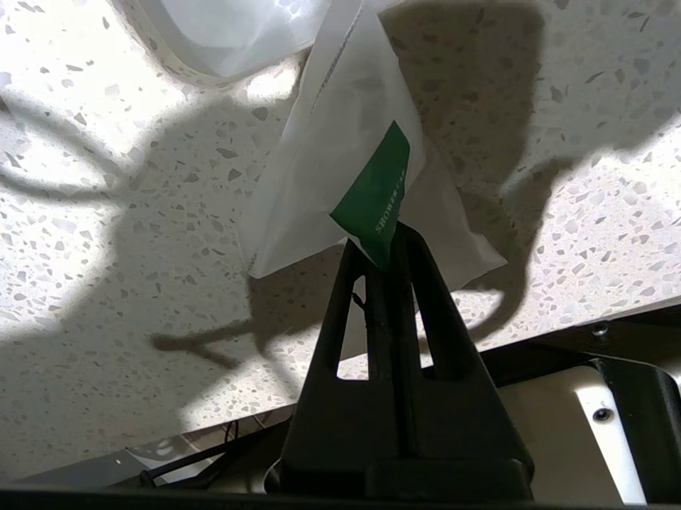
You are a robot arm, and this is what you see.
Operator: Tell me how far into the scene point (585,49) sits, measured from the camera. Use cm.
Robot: Roughly 11.5 cm from the viewpoint.
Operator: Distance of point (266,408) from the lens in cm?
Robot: About 20.9 cm.
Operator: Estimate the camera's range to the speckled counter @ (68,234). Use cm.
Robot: 15.6 cm from the camera.
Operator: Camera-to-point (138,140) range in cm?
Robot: It's about 13.6 cm away.
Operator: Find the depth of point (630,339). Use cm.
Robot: About 27.4 cm from the camera.
